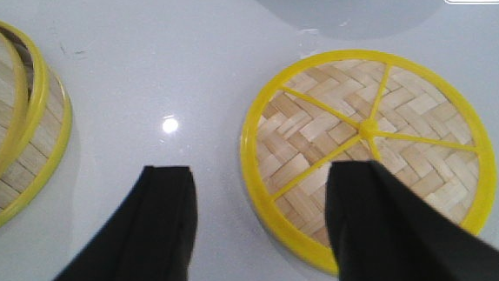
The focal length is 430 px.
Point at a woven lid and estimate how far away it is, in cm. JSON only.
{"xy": [340, 105], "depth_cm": 39.0}
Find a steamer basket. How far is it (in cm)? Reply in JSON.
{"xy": [39, 150], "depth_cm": 37.7}
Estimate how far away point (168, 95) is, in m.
0.447
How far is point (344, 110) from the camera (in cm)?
38.5
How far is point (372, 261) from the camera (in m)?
0.077
